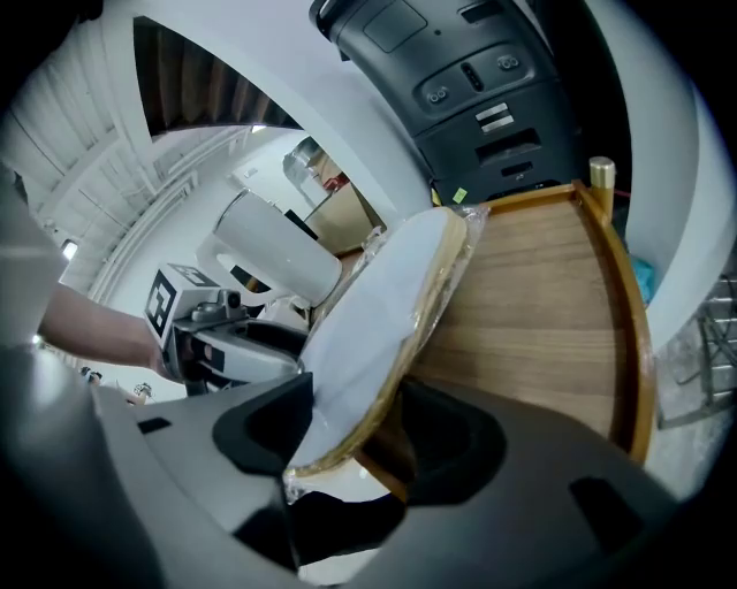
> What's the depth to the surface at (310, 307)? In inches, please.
14.7 in.
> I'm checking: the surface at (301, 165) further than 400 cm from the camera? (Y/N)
N
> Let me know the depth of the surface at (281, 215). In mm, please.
Depth: 314 mm.
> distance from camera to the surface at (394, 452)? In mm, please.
Its depth is about 101 mm.
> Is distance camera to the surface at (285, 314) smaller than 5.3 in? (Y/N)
N
